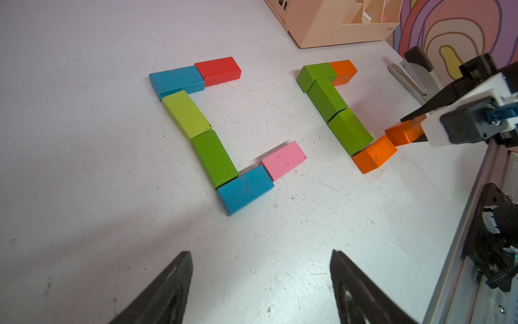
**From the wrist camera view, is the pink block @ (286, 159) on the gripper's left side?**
no

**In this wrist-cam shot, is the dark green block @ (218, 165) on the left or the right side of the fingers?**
left

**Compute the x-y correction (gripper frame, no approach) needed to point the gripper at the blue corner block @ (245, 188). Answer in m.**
left 0.016 meters, then down 0.028 meters

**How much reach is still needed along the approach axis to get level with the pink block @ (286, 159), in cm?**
14.3 centimeters

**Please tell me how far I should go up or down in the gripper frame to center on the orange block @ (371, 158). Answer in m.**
down 0.029 meters

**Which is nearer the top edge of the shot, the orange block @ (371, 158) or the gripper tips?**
the orange block @ (371, 158)

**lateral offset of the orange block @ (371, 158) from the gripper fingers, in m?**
right 0.161 meters

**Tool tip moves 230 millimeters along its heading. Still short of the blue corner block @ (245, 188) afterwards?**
no

